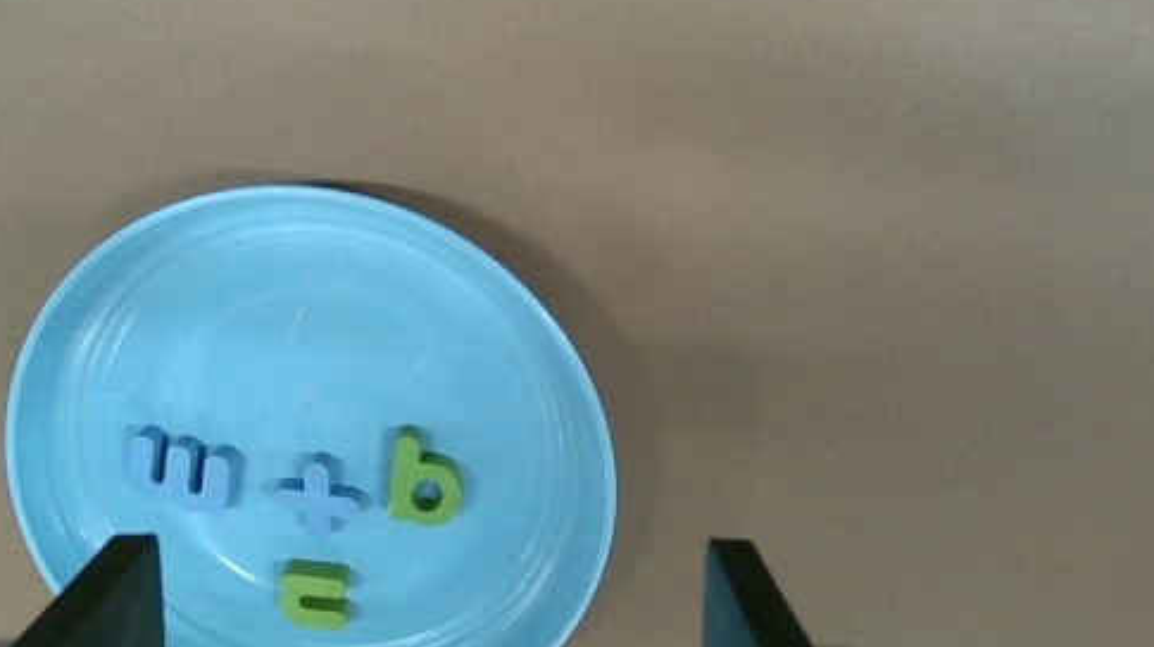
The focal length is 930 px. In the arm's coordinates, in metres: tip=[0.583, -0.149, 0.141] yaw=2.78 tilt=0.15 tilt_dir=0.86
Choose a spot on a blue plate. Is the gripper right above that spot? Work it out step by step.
Blue plate: at (507, 350)
Going straight down, the gripper lands at: (481, 334)
Gap right in the picture ≈ 0.008 m
Gap up in the picture ≈ -0.004 m
Picture right, in the arm's axes = (cos(yaw), sin(yaw)) = (cos(2.78), sin(2.78)) = (-0.935, 0.354)
Picture up, in the arm's axes = (-sin(yaw), cos(yaw)) = (-0.354, -0.935)
Move = gap right · picture right + gap up · picture up = 0.008 · (-0.935, 0.354) + (-0.004) · (-0.354, -0.935) = (-0.006, 0.007) m
New position = tip + move = (0.583, -0.149) + (-0.006, 0.007) = (0.577, -0.142) m
Distance to move = √((-0.006)² + 0.007²) = 0.009 m
Lined up (within 0.02 m)? 0.009 < 0.02, so yes
